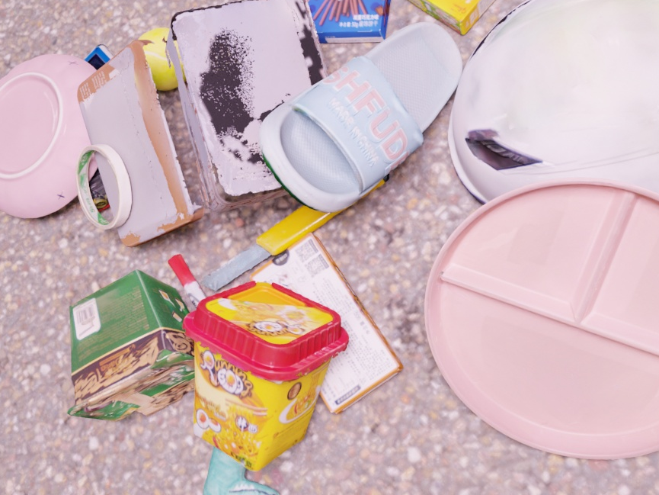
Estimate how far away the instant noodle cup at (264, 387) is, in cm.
59.6
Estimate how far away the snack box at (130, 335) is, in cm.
65.8
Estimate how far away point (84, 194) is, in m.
0.695
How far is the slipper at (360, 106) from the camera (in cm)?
59.8
